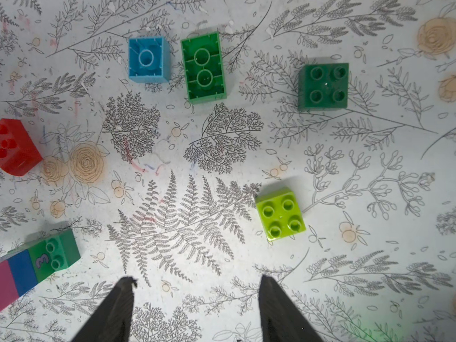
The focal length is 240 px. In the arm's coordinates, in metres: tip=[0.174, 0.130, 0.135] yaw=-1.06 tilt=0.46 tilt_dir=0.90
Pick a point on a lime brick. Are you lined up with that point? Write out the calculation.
Lime brick: at (280, 212)
Spot straight below the gripper: (222, 209)
Gap right in the picture ≈ 0.049 m
Gap up in the picture ≈ 0.004 m
Picture right, in the arm's axes = (cos(yaw), sin(yaw)) = (cos(-1.06), sin(-1.06)) = (0.489, -0.872)
Picture up, in the arm's axes = (-sin(yaw), cos(yaw)) = (0.872, 0.489)
Move = gap right · picture right + gap up · picture up = 0.049 · (0.489, -0.872) + 0.004 · (0.872, 0.489) = (0.027, -0.041) m
New position = tip + move = (0.174, 0.130) + (0.027, -0.041) = (0.201, 0.089) m
Distance to move = √(0.027² + (-0.041)²) = 0.049 m
Lined up (within 0.02 m)? 0.049 ≥ 0.02, so no
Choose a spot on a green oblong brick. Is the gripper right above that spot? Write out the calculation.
Green oblong brick: at (203, 68)
Spot straight below the gripper: (222, 209)
Gap right in the picture ≈ -0.015 m
Gap up in the picture ≈ 0.115 m
Picture right, in the arm's axes = (cos(yaw), sin(yaw)) = (cos(-1.06), sin(-1.06)) = (0.489, -0.872)
Picture up, in the arm's axes = (-sin(yaw), cos(yaw)) = (0.872, 0.489)
Move = gap right · picture right + gap up · picture up = -0.015 · (0.489, -0.872) + 0.115 · (0.872, 0.489) = (0.093, 0.069) m
New position = tip + move = (0.174, 0.130) + (0.093, 0.069) = (0.267, 0.199) m
Distance to move = √(0.093² + 0.069²) = 0.116 m
Lined up (within 0.02 m)? 0.116 ≥ 0.02, so no
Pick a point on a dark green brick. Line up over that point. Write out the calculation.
Dark green brick: at (323, 86)
Spot straight below the gripper: (222, 209)
Gap right in the picture ≈ 0.078 m
Gap up in the picture ≈ 0.098 m
Picture right, in the arm's axes = (cos(yaw), sin(yaw)) = (cos(-1.06), sin(-1.06)) = (0.489, -0.872)
Picture up, in the arm's axes = (-sin(yaw), cos(yaw)) = (0.872, 0.489)
Move = gap right · picture right + gap up · picture up = 0.078 · (0.489, -0.872) + 0.098 · (0.872, 0.489) = (0.124, -0.020) m
New position = tip + move = (0.174, 0.130) + (0.124, -0.020) = (0.298, 0.110) m
Distance to move = √(0.124² + (-0.020)²) = 0.126 m
Lined up before moving (within 0.02 m)? 0.126 ≥ 0.02, so no
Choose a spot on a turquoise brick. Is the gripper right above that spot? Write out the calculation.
Turquoise brick: at (149, 58)
Spot straight below the gripper: (222, 209)
Gap right in the picture ≈ -0.063 m
Gap up in the picture ≈ 0.126 m
Picture right, in the arm's axes = (cos(yaw), sin(yaw)) = (cos(-1.06), sin(-1.06)) = (0.489, -0.872)
Picture up, in the arm's axes = (-sin(yaw), cos(yaw)) = (0.872, 0.489)
Move = gap right · picture right + gap up · picture up = -0.063 · (0.489, -0.872) + 0.126 · (0.872, 0.489) = (0.079, 0.117) m
New position = tip + move = (0.174, 0.130) + (0.079, 0.117) = (0.253, 0.247) m
Distance to move = √(0.079² + 0.117²) = 0.141 m
Lined up (within 0.02 m)? 0.141 ≥ 0.02, so no
